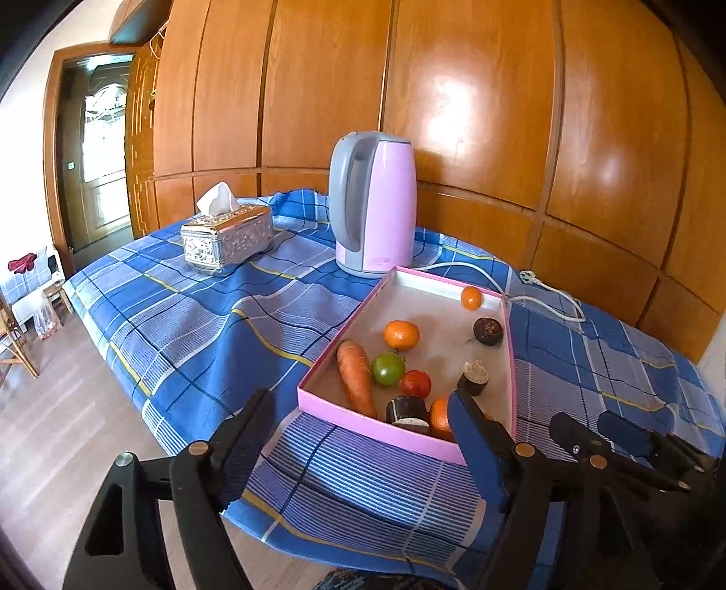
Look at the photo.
Which is narrower in reality: the pink kettle or the green tomato near (386, 367)?
Answer: The green tomato
Given that the red tomato near (414, 384) won't move, must the silver tissue box near (218, 244) go left or right to reach it?
Answer: Right
Toward the red tomato near (414, 384), how far does the pink kettle near (371, 195) need to go in each camera direction: left/right, up/down, forward/back?
Answer: Right: 3.2 centimeters, down: 24.7 centimeters, back: 15.0 centimeters
